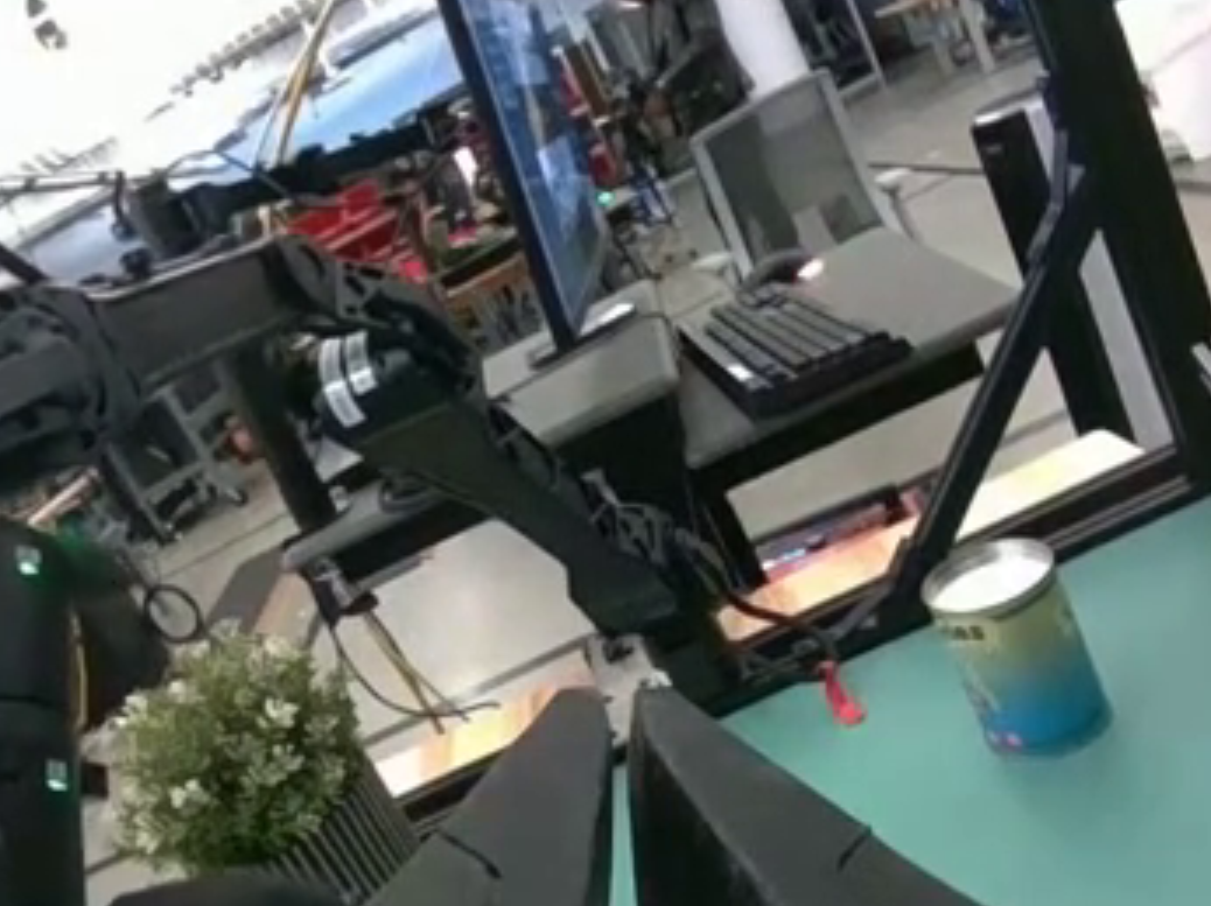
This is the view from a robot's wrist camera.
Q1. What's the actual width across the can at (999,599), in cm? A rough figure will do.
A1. 6 centimeters

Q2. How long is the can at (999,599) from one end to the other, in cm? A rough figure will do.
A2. 12 centimeters

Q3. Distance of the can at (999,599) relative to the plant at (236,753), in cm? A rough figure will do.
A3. 43 centimeters

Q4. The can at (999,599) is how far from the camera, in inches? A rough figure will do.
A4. 23 inches

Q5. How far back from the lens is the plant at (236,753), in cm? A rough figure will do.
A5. 66 centimeters

